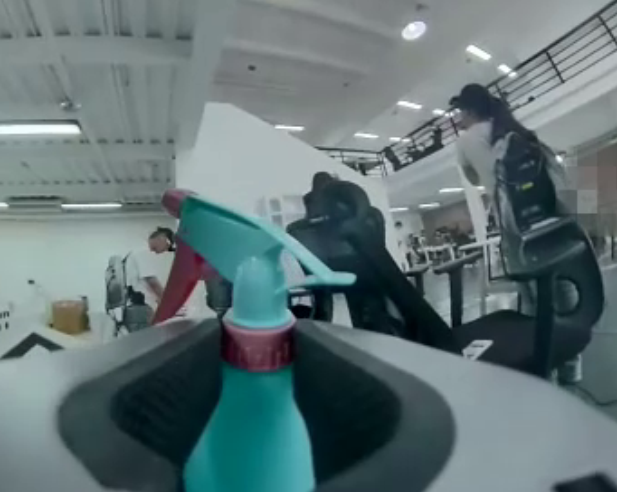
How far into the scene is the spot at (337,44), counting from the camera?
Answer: ~533 cm
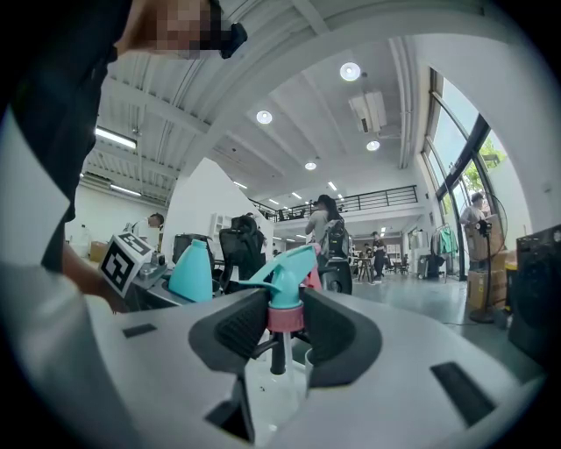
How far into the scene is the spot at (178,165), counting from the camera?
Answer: ~252 cm
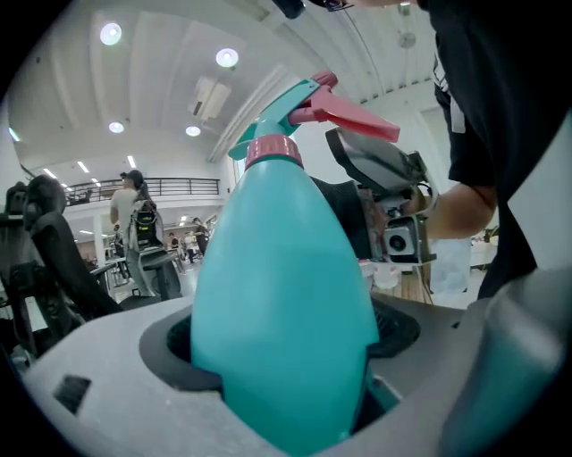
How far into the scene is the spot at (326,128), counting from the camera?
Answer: ~227 cm
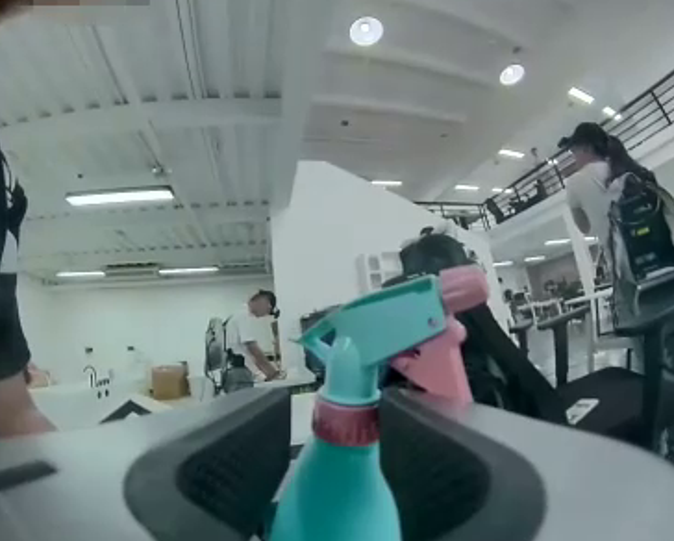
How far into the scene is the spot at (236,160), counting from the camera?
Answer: ~269 cm
